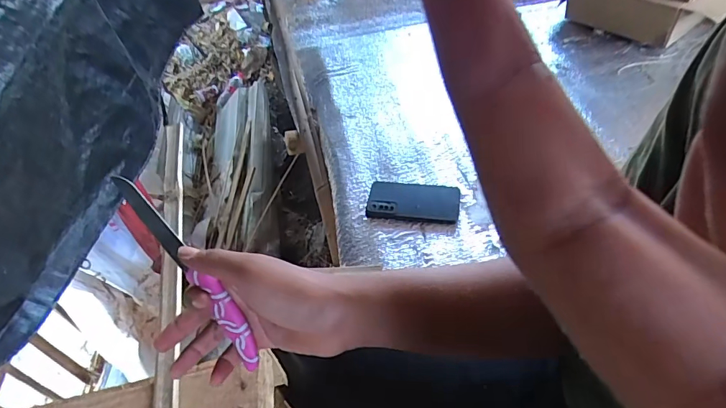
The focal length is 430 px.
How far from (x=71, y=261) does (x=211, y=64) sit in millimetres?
1698

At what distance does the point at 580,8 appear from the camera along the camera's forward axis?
982 millimetres

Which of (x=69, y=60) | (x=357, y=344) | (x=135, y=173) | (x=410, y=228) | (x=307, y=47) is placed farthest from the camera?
(x=307, y=47)

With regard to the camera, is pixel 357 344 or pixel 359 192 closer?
pixel 357 344

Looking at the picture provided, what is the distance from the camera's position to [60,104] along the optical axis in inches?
30.36

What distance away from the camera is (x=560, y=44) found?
42.98 inches

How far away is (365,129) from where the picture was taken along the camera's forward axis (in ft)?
2.900

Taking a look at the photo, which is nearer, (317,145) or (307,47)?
(317,145)

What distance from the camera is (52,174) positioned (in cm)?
76.8

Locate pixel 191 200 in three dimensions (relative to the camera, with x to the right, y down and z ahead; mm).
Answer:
(-648, -15, 1611)

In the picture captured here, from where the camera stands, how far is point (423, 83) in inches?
51.59

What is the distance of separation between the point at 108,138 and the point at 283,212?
2.118 feet

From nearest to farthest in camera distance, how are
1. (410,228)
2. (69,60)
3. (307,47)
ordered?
1. (410,228)
2. (69,60)
3. (307,47)

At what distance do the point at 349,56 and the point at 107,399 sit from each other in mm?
911

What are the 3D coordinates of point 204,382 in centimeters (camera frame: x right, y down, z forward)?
(-15.3, 17.2, 41.0)

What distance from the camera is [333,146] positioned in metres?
0.873

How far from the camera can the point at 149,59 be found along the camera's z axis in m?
1.185

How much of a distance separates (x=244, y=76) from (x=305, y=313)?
6.951 feet

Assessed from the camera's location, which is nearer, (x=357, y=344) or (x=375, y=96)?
(x=357, y=344)

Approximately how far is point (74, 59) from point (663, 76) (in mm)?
1233

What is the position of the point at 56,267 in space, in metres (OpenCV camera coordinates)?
(-0.571, 0.119, 0.794)

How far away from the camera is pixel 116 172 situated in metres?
0.947

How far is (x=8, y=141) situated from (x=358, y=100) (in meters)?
0.619
